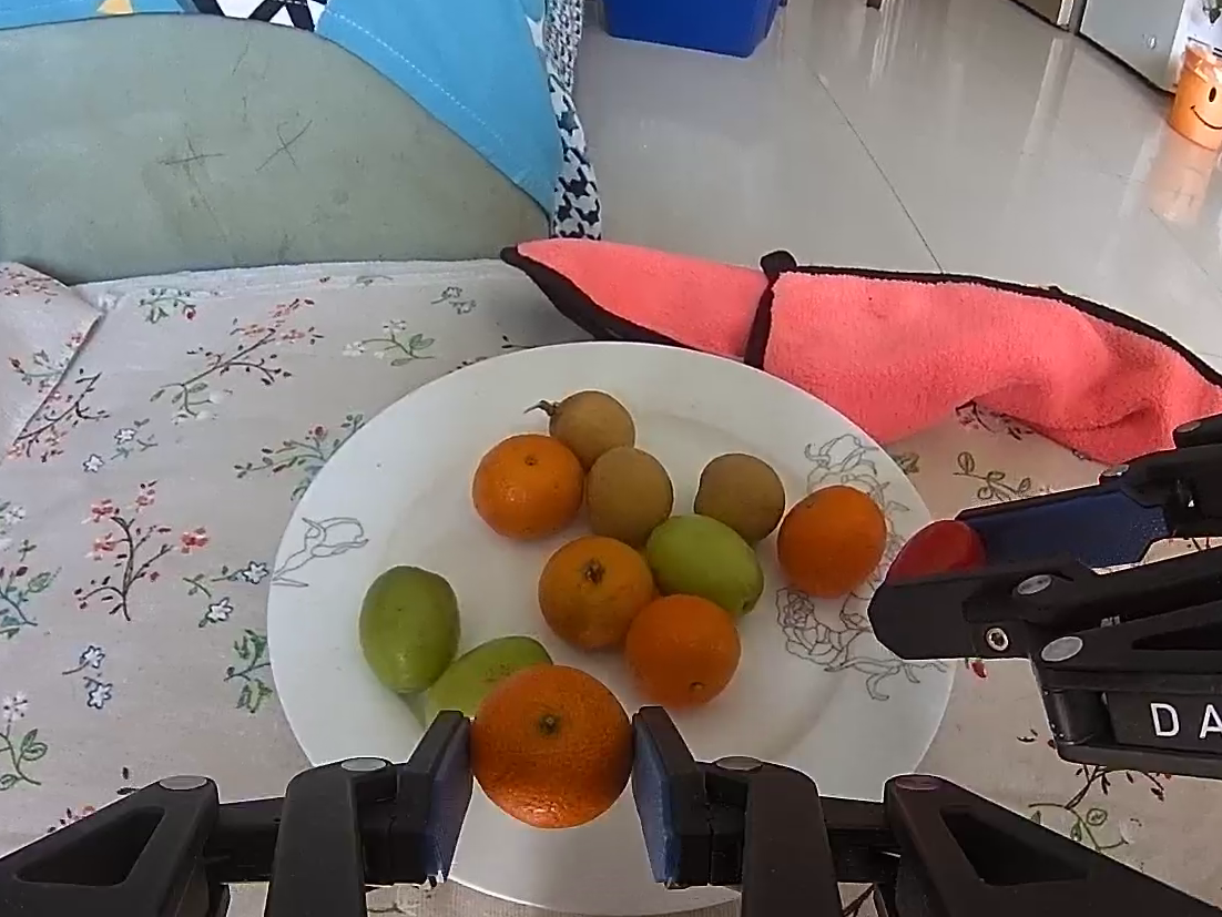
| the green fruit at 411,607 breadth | 0.03 m |
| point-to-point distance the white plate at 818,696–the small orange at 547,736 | 0.11 m |
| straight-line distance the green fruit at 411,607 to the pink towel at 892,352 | 0.20 m |
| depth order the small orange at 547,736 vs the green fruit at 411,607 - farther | the green fruit |
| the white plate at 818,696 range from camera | 0.22 m |
